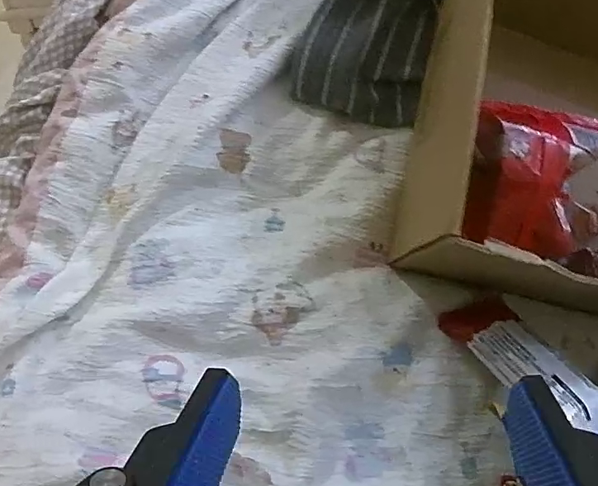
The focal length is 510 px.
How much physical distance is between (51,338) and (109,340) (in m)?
0.034

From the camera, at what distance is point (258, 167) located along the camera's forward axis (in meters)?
0.279

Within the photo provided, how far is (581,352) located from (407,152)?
0.492ft

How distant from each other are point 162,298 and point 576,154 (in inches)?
8.54

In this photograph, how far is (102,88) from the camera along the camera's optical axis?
282 mm

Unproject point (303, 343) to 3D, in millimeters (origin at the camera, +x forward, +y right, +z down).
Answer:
(228, 2, 45)

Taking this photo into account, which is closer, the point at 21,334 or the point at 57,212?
the point at 21,334

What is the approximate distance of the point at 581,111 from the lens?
0.289 meters

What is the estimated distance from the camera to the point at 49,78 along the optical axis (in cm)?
33.5

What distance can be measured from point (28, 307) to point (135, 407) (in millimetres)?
82

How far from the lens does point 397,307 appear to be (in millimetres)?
239

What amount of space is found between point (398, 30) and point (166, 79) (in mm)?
143

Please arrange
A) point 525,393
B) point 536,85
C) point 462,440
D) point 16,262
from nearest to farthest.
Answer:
point 525,393
point 462,440
point 16,262
point 536,85

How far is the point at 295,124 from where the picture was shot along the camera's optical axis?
0.291 metres

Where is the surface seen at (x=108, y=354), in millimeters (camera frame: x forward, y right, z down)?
(229, -92, 52)

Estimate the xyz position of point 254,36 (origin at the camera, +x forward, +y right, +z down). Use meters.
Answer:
(0.309, -0.031, -0.132)

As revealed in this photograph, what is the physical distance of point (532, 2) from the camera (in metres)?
0.262

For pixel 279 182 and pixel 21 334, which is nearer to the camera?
pixel 21 334

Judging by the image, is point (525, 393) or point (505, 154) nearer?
point (525, 393)

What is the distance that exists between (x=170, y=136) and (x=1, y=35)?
0.955 m

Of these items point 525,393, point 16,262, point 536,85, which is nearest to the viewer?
point 525,393

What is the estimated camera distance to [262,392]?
0.724ft

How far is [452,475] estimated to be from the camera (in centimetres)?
21.1
